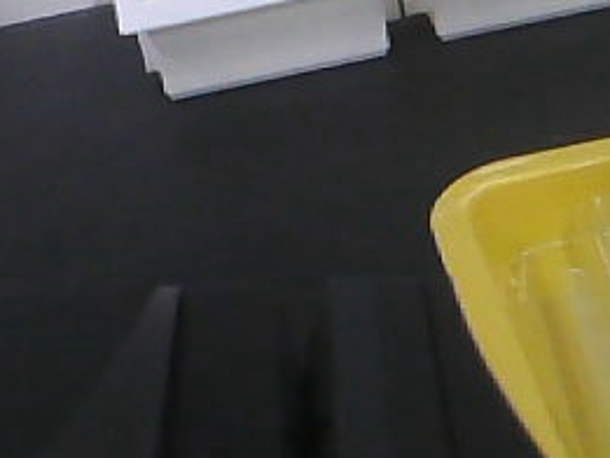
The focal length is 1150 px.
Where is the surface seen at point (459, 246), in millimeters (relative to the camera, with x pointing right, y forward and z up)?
(55, 412, -6)

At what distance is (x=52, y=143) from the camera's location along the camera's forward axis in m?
0.64

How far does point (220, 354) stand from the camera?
4.12 inches

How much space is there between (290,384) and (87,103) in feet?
1.95

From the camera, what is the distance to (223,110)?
2.061ft

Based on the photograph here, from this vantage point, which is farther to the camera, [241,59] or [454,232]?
[241,59]

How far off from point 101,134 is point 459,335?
1.772 feet

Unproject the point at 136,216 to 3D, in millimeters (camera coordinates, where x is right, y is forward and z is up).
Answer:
(-79, 544, 6)

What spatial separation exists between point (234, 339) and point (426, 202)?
399mm

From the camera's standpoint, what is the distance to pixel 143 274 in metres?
0.50

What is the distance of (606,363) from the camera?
38.9 cm

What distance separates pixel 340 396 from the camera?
9.5 centimetres

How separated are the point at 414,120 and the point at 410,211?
0.09 meters

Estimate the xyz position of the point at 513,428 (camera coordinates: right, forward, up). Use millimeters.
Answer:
(17, 98, -16)

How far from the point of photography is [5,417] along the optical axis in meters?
0.43

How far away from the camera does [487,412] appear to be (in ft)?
0.33

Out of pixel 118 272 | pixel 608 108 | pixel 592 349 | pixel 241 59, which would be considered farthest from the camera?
pixel 241 59

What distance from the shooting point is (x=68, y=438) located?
0.294 ft

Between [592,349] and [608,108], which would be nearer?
[592,349]

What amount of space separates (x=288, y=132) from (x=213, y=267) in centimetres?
12.2

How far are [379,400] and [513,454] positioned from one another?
0.01 m

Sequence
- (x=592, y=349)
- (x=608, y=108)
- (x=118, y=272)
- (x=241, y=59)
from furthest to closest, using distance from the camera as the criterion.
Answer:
(x=241, y=59)
(x=608, y=108)
(x=118, y=272)
(x=592, y=349)
